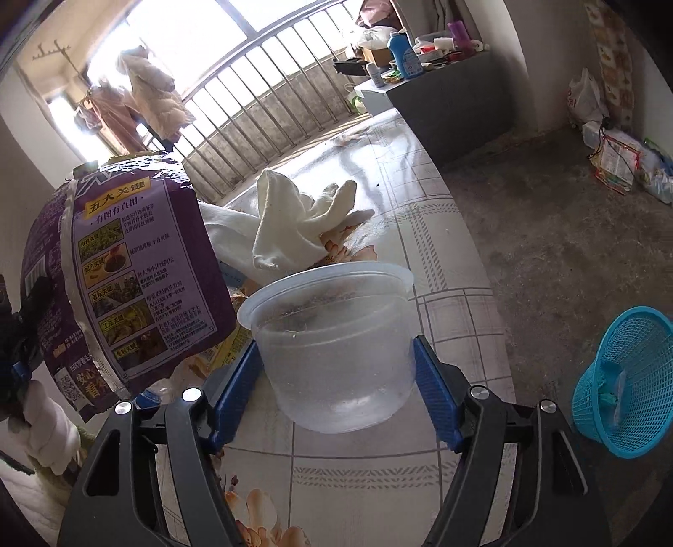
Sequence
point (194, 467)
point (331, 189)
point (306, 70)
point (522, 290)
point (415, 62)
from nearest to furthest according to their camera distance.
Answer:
point (194, 467) < point (331, 189) < point (522, 290) < point (415, 62) < point (306, 70)

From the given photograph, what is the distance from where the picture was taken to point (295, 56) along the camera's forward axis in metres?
1.527

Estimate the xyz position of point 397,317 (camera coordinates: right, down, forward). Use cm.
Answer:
(2.6, 1.6, 10.4)

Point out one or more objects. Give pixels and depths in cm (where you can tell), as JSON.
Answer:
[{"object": "tiled table", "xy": [446, 261], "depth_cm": 17.9}, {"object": "clear plastic tub", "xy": [332, 337]}, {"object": "blue mesh basket", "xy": [623, 379]}]

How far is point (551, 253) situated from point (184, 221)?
0.818 m

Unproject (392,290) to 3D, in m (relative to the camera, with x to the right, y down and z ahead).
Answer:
(0.024, 0.005, 0.105)

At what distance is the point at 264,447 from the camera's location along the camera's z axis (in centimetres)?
16.2

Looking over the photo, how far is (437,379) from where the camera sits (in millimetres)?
82

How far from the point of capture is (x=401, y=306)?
10.7cm

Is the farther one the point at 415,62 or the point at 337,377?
the point at 415,62

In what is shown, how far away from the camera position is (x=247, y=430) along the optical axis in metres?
0.178

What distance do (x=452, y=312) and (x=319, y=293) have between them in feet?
0.329

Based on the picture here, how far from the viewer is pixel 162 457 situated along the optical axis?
8.07 inches

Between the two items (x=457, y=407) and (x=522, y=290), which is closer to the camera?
(x=457, y=407)

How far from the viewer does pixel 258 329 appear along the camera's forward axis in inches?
4.14

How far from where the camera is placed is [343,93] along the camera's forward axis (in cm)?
183.4

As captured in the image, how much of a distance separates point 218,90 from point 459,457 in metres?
2.529

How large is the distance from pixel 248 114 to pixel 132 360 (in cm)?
238.9
